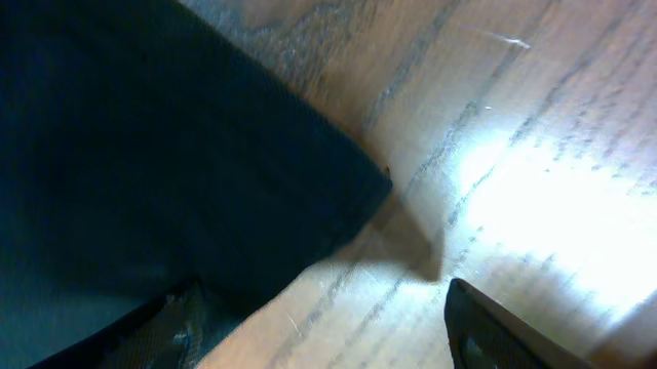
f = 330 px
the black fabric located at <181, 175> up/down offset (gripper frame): 4 centimeters up
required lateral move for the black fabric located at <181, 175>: left
